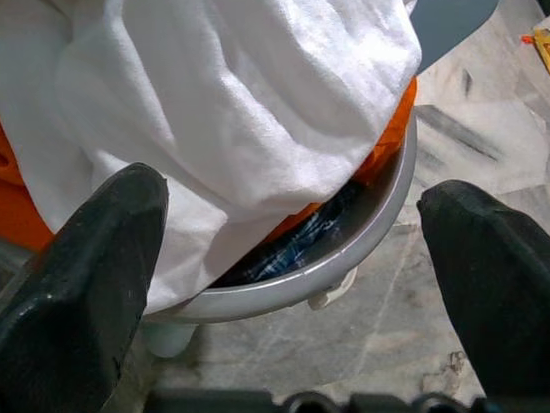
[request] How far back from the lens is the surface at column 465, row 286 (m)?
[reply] The depth is 0.087 meters.
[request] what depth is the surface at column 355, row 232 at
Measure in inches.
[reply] Depth: 10.5 inches.
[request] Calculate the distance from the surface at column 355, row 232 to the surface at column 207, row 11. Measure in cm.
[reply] Just about 17.3 centimeters.
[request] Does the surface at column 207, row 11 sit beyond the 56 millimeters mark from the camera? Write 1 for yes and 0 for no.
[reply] 1
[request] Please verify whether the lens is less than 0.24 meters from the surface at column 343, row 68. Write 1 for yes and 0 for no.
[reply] 1
